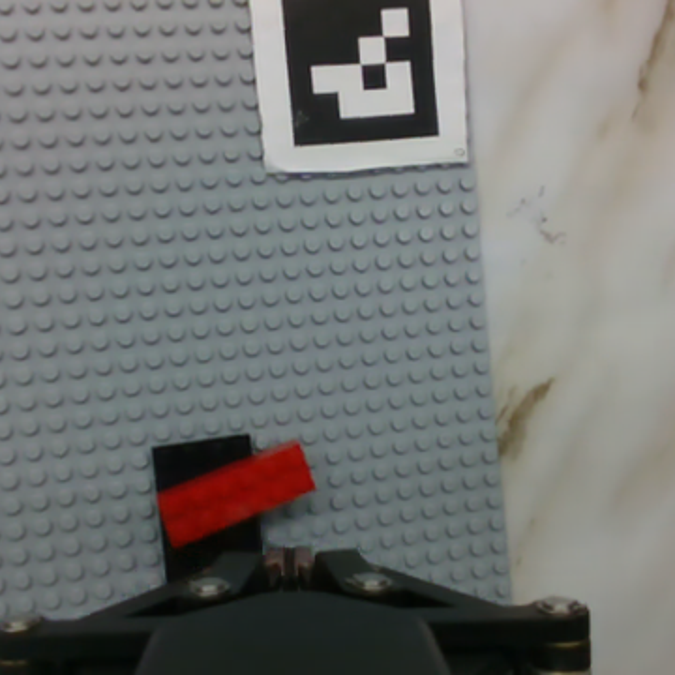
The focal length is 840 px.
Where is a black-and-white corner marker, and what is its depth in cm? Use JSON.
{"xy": [360, 75], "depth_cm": 28.0}
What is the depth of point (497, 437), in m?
0.301
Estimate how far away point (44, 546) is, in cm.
26.9
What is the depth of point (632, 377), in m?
0.313
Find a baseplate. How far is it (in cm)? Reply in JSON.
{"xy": [27, 291], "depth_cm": 26.4}
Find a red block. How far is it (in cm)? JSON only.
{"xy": [255, 484], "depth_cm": 26.9}
